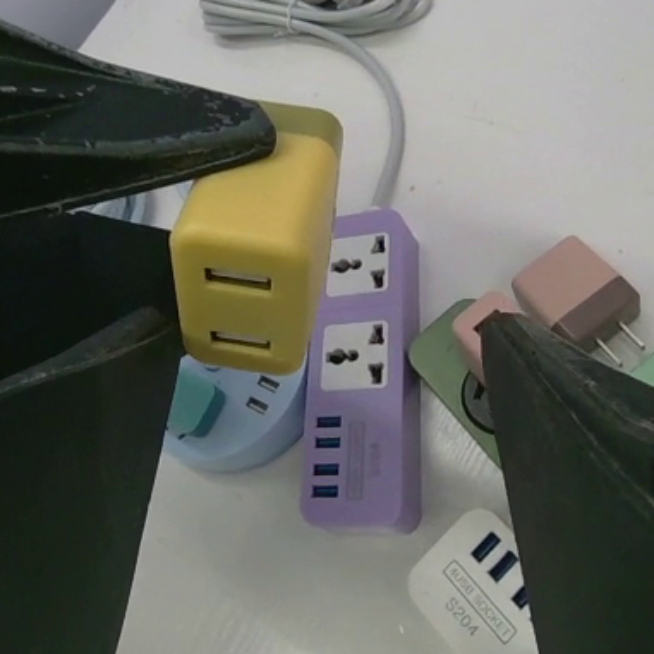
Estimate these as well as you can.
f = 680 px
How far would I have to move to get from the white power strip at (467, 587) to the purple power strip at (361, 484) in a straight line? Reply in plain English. Straight line: 6.0 centimetres.
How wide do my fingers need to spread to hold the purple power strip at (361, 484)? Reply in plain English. The purple power strip at (361, 484): about 5.0 centimetres.
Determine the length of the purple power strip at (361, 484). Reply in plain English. 15.7 centimetres or so.
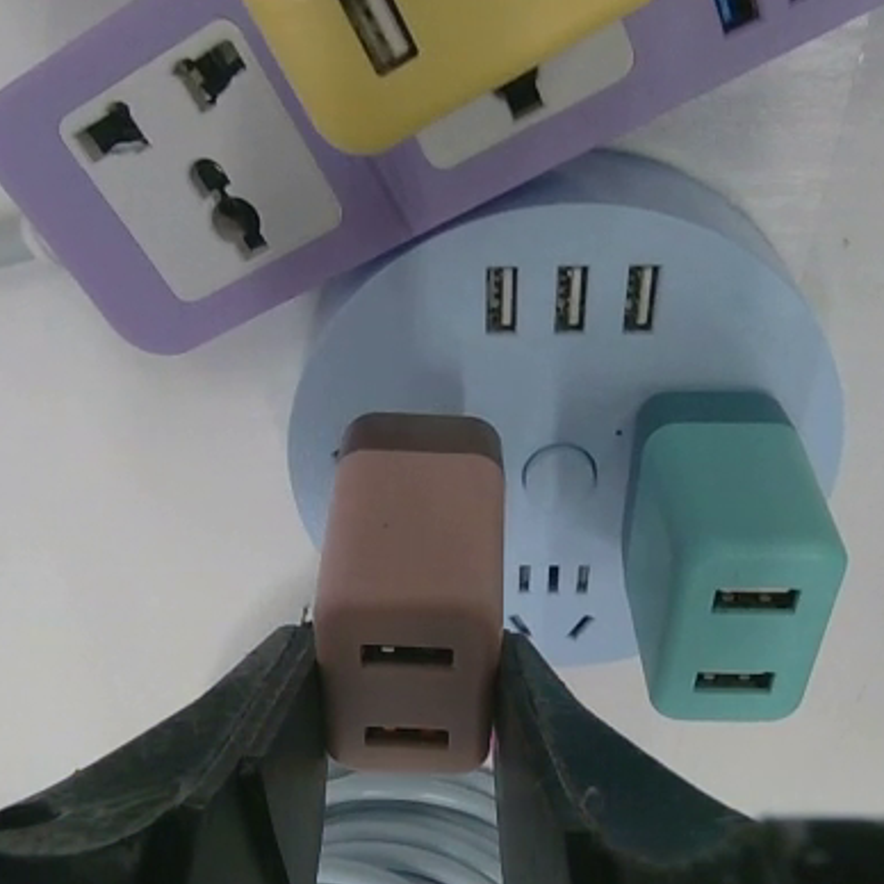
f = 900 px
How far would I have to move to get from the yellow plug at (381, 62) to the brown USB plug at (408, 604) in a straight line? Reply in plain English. Straight line: 6.5 centimetres.
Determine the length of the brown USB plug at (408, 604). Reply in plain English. 5.5 centimetres or so.
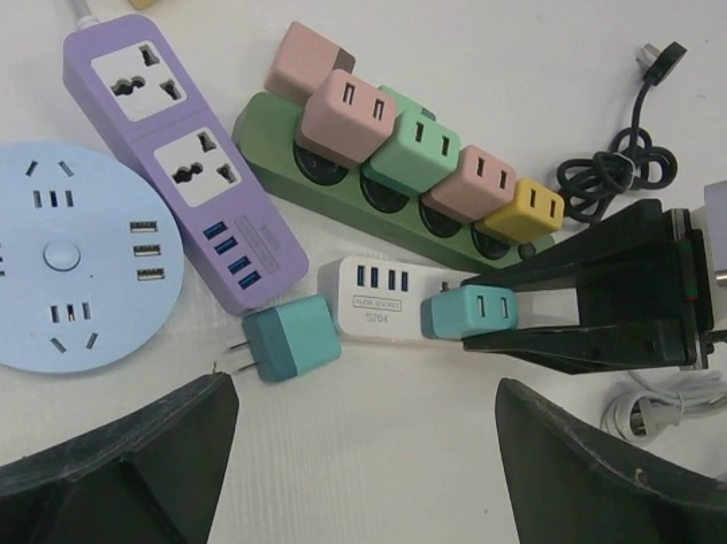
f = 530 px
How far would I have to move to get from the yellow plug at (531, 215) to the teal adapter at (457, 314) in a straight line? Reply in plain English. Straight line: 8.4 centimetres.
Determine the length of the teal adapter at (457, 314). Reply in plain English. 5.8 centimetres or so.
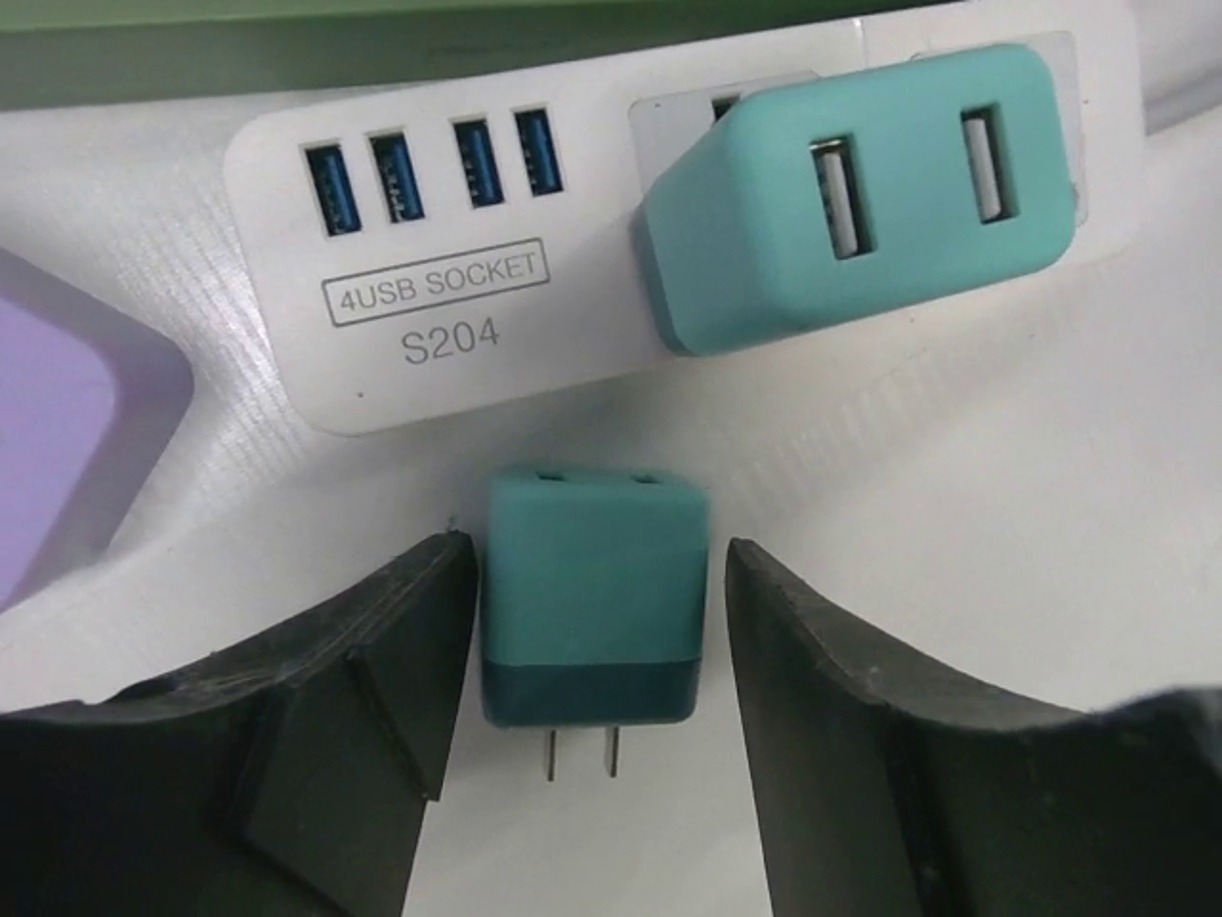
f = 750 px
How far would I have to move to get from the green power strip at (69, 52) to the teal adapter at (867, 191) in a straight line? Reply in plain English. Straight line: 11.3 centimetres.
